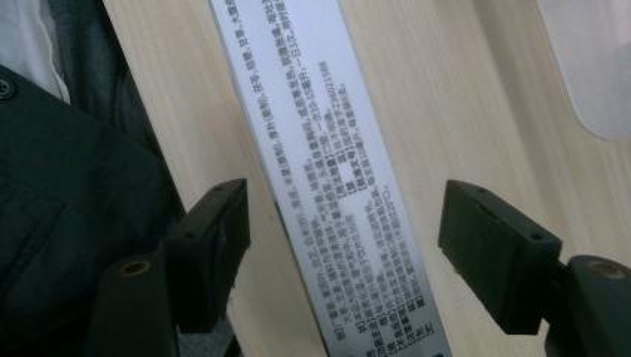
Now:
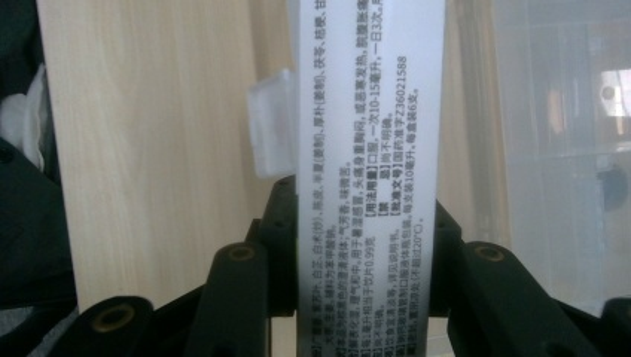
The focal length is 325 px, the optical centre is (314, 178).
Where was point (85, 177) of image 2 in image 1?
[162, 41]
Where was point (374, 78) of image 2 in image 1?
moved
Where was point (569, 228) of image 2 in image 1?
out of view
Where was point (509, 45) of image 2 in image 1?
out of view
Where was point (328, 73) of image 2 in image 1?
moved
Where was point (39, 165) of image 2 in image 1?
[61, 96]
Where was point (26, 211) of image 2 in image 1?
[56, 173]
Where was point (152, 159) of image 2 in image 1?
out of view
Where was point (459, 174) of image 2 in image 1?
out of view
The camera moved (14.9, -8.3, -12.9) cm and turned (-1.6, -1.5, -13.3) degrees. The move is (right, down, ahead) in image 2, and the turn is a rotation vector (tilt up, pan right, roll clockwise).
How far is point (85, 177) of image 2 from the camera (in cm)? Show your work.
Match in image 1: (162, 41)
Lens distortion: small
Corrected for the turn = (162, 41) rotated by (1.6, 1.5, 13.3) degrees = (207, 1)
Parallax in y = 1 − 177 = -176 px
Pixels from centre = 1 − 178 = -177 px
Depth = (focal length × move down − pixels from centre × move ahead) / parallax = (325 × (-8.3) − (-177) × (-12.9)) / (-176) = (-2697.5 − 2283.3) / (-176) = -4980.8 / (-176) = 28.3 cm
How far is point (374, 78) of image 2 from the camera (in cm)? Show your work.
Match in image 1: it moved, so can't triangulate
Estimated depth ≈ 6.5 cm
